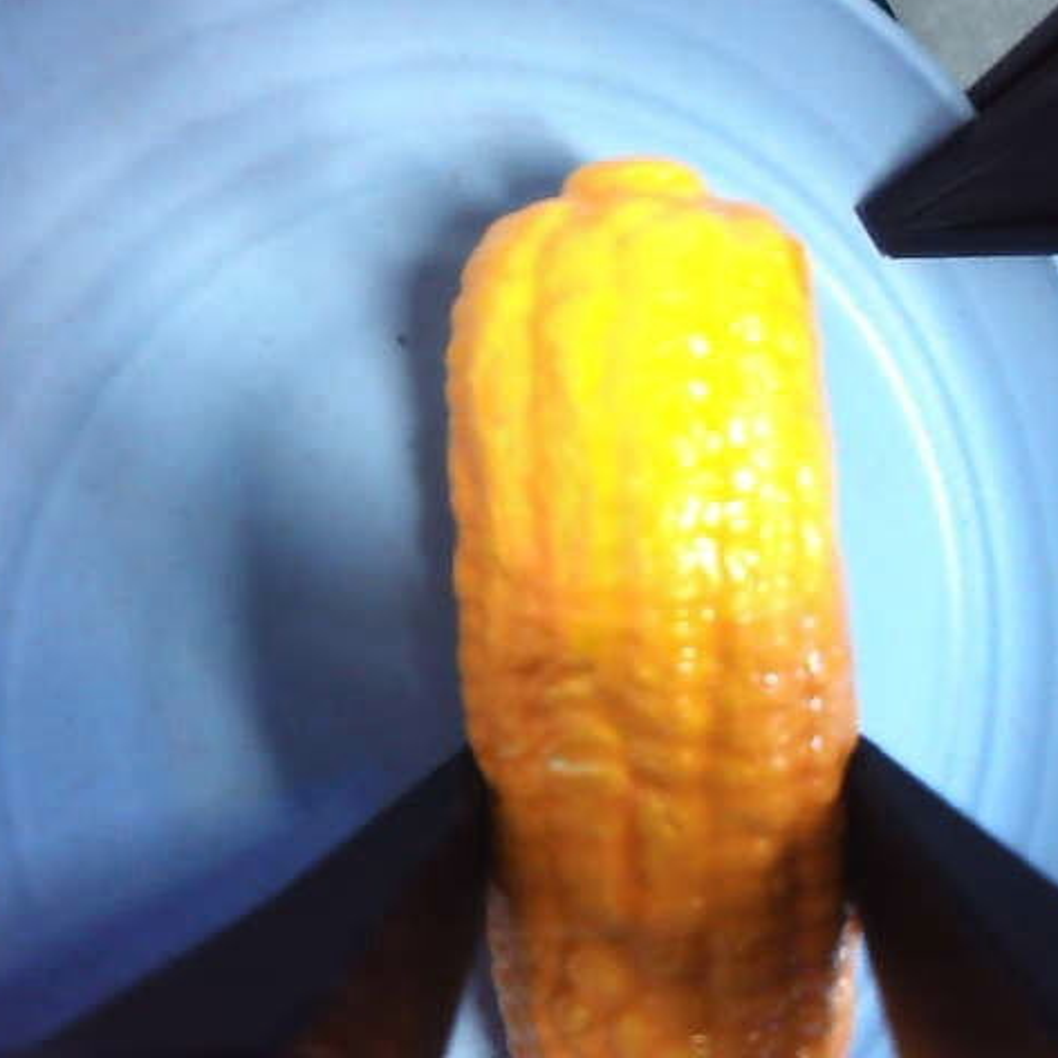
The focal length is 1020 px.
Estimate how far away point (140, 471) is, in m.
0.13
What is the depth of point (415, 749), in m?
0.14
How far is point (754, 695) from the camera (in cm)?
10.2
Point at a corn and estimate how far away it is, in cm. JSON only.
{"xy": [655, 648], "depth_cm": 10.1}
